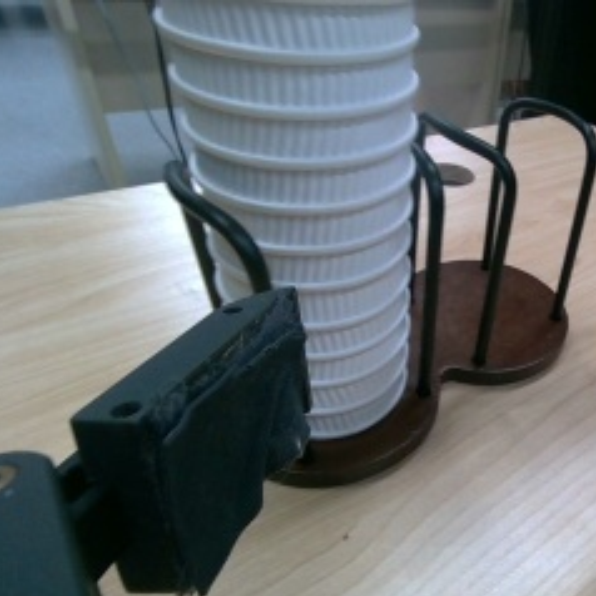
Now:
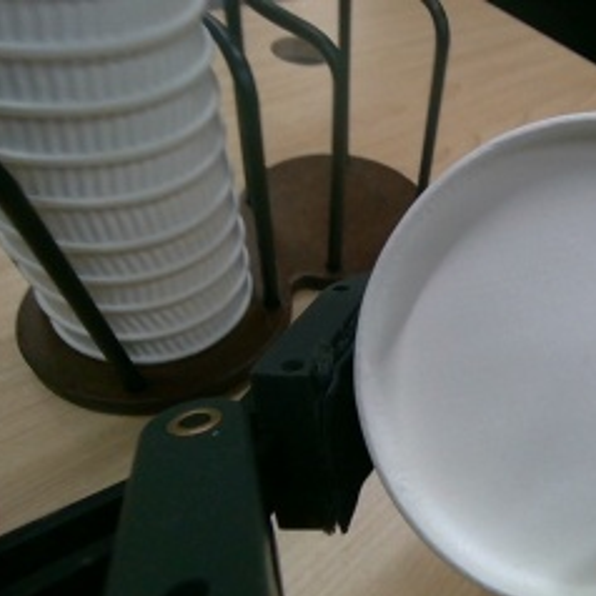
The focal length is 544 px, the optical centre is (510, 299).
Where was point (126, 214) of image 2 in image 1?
[331, 298]
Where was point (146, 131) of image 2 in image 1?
[361, 228]
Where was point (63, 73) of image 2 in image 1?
[316, 181]
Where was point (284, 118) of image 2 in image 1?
hidden
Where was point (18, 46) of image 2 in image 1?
[292, 161]
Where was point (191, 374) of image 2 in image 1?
[351, 452]
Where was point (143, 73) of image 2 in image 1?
[369, 181]
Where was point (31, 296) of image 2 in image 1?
hidden
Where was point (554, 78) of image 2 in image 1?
out of view
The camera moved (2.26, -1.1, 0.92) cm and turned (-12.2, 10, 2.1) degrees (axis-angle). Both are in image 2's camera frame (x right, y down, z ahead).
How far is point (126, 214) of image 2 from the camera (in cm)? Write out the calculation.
Match in image 1: (331, 298)
Lens distortion: small
Without the rotation = (331, 298) rotated by (12.2, -10, -2.1) degrees = (210, 184)
Shift in x = 210 - 126 = 84 px
Pixels from centre = 210 - 510 = -300 px
Depth = (focal length * move right - pixels from centre * move ahead) / shift = (544 * 2.26 - (-300) * 0.92) / 84 = (1229.44 - (-276)) / 84 = 1505.44 / 84 = 17.9 cm
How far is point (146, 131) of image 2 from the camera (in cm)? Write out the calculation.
Match in image 1: (361, 228)
Lens distortion: small
Without the rotation = (361, 228) rotated by (12.2, -10, -2.1) degrees = (236, 103)
Shift in x = 236 - 146 = 90 px
Pixels from centre = 236 - 510 = -274 px
Depth = (focal length * move right - pixels from centre * move ahead) / shift = (544 * 2.26 - (-274) * 0.92) / 90 = (1229.44 - (-252.08)) / 90 = 1481.52 / 90 = 16.5 cm
